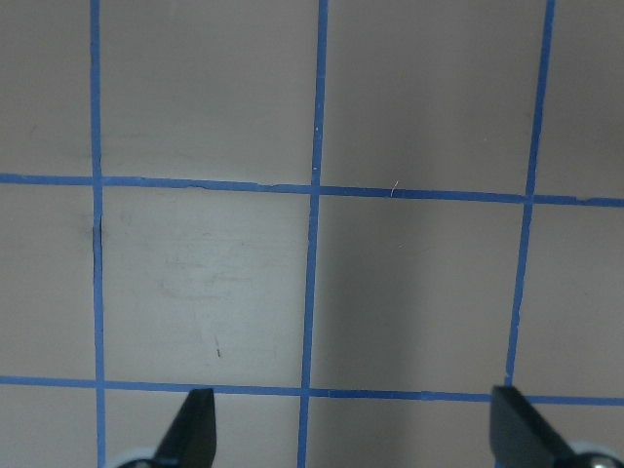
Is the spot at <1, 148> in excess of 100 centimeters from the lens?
no
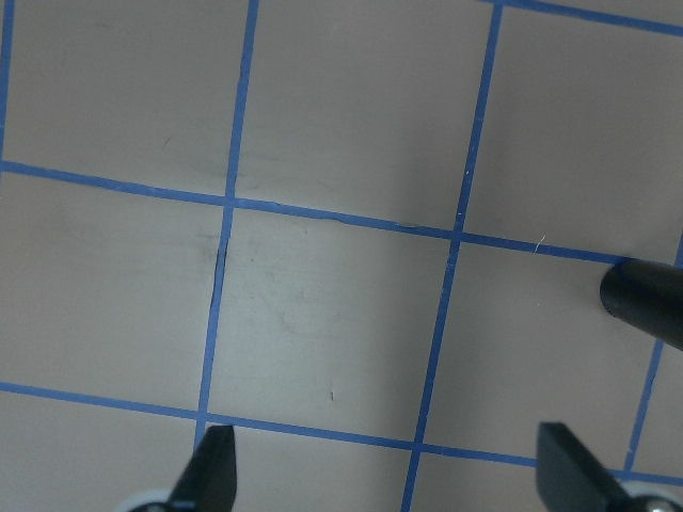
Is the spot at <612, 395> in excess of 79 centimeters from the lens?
no
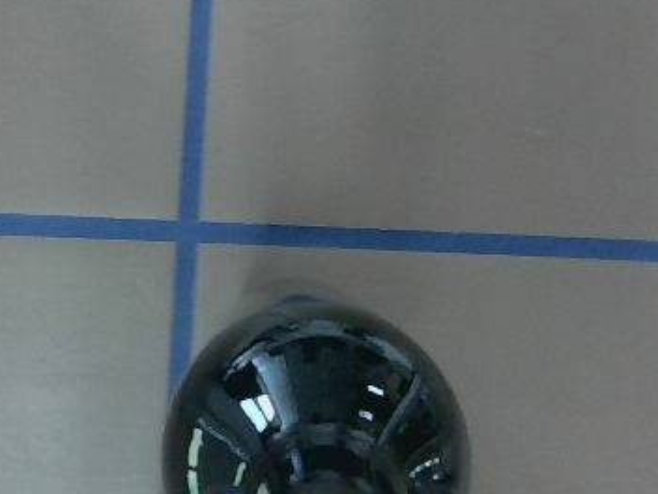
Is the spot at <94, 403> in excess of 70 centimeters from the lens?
no
